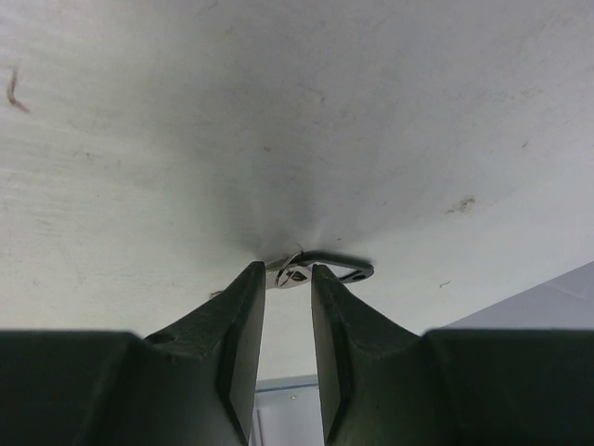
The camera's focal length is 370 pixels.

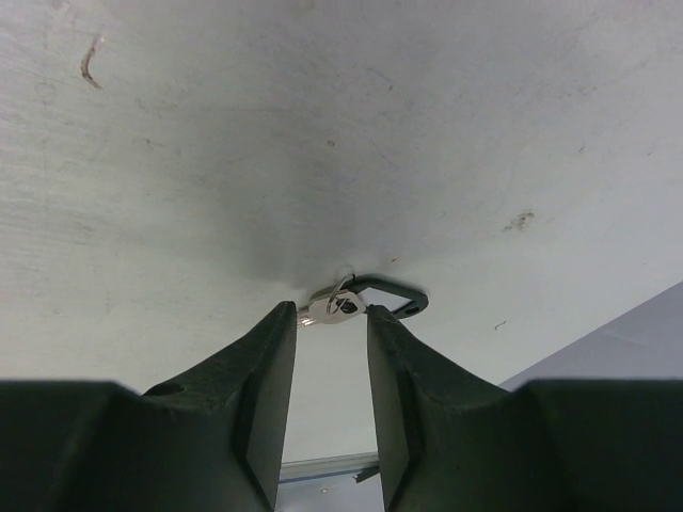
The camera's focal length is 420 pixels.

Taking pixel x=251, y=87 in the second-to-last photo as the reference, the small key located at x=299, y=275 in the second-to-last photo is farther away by 8.8 cm.
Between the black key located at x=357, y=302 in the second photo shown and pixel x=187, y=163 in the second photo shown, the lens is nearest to pixel x=187, y=163 in the second photo shown.
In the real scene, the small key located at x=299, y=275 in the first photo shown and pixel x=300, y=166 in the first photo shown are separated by 7.4 cm, point to point.
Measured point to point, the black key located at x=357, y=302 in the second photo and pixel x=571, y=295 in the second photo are 13.8 cm apart.
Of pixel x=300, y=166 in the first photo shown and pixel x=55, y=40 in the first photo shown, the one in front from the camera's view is pixel x=55, y=40 in the first photo shown.
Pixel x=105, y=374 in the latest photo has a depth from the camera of 17.5 cm.
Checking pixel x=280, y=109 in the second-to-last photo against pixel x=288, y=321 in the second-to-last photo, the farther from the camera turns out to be pixel x=288, y=321 in the second-to-last photo.
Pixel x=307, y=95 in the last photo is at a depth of 9.6 cm.
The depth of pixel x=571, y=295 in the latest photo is 23.5 cm.
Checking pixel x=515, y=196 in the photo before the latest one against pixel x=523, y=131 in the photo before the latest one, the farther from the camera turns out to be pixel x=515, y=196 in the photo before the latest one.
